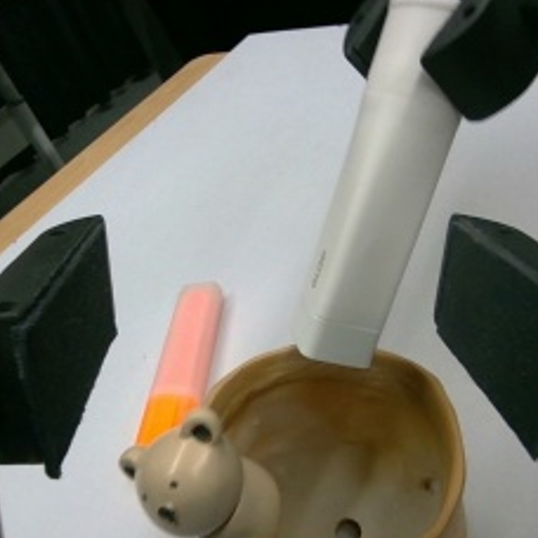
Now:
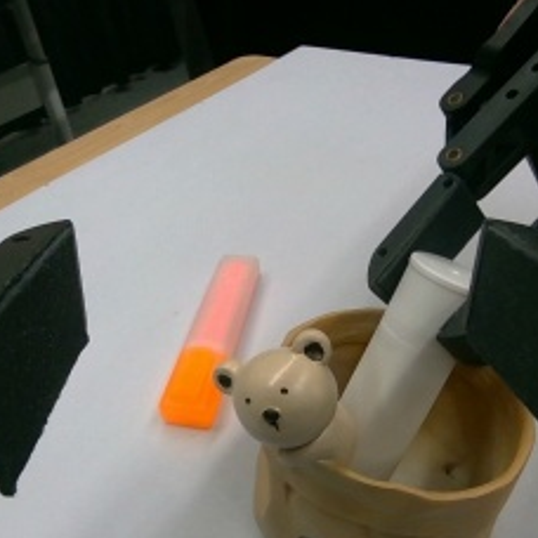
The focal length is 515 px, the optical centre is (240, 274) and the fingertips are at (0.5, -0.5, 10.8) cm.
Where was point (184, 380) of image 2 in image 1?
[150, 432]
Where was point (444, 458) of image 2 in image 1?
[420, 474]
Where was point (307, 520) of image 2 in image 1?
out of view
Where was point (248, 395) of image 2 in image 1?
[145, 490]
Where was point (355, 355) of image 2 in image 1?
[293, 392]
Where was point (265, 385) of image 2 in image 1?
[158, 479]
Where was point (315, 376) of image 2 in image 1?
[207, 460]
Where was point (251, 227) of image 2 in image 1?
[212, 246]
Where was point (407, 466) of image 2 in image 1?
[377, 490]
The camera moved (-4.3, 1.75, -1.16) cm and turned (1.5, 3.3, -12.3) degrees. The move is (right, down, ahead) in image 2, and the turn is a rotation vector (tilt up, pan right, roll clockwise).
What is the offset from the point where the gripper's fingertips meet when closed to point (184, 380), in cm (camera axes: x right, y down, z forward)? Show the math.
Match in image 1: (150, 432)
Lens distortion: small
Without the rotation = (150, 432) rotated by (-1.5, -3.3, 12.3) degrees = (85, 422)
Parallax in x = 85 - 184 = -99 px
Pixels from centre = 85 - 240 = -155 px
Depth = (focal length * move right - pixels from centre * move ahead) / parallax = (515 * (-4.3) - (-155) * (-1.16)) / (-99) = (-2214.5 - 179.8) / (-99) = -2394.3 / (-99) = 24.2 cm
Right of the camera = (x - centre x) * depth / focal length = (184 - 240) * 24.2 / 515 = -2.6 cm
Down from the camera = (y - centre y) * depth / focal length = (380 - 274) * 24.2 / 515 = 5.0 cm
Offset = (right, down, depth) - fingertips = (-2.6, 5.0, 24.2) - (0.5, -0.5, 10.8) = (-3.1, 5.5, 13.4) cm
Between the fingers? no
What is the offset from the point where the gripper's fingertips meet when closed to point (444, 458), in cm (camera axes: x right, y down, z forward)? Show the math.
Match in image 1: (420, 474)
Lens distortion: small
Without the rotation = (420, 474) rotated by (-1.5, -3.3, 12.3) degrees = (342, 517)
Parallax in x = 342 - 444 = -102 px
Pixels from centre = 342 - 240 = 102 px
Depth = (focal length * move right - pixels from centre * move ahead) / parallax = (515 * (-4.3) - 102 * (-1.16)) / (-102) = (-2214.5 - (-118.32)) / (-102) = -2096.18 / (-102) = 20.6 cm
Right of the camera = (x - centre x) * depth / focal length = (444 - 240) * 20.6 / 515 = 8.2 cm
Down from the camera = (y - centre y) * depth / focal length = (458 - 274) * 20.6 / 515 = 7.4 cm
Offset = (right, down, depth) - fingertips = (8.2, 7.4, 20.6) - (0.5, -0.5, 10.8) = (7.7, 7.9, 9.8) cm
Between the fingers? no
